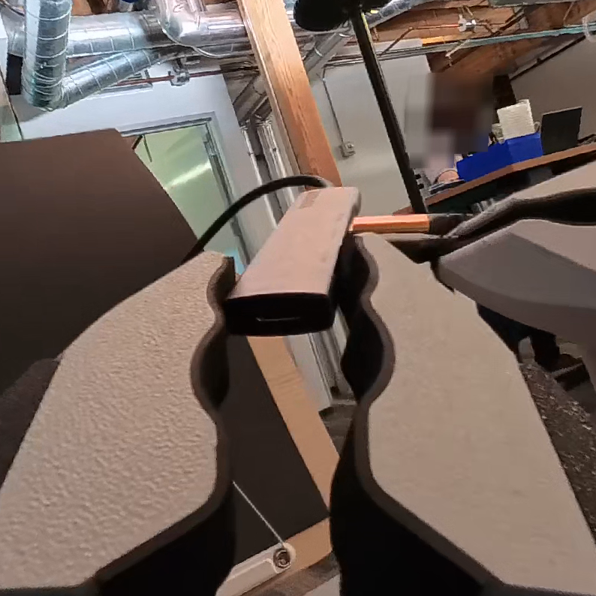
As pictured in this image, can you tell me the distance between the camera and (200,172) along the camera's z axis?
4621 millimetres

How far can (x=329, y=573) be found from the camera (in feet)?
7.023

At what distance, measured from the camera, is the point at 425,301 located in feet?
0.356

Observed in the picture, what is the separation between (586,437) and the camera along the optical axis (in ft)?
0.268

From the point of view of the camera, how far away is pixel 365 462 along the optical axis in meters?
0.077

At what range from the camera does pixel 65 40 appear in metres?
2.967

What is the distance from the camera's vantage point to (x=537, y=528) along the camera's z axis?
0.228 ft

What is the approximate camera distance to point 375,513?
0.071m
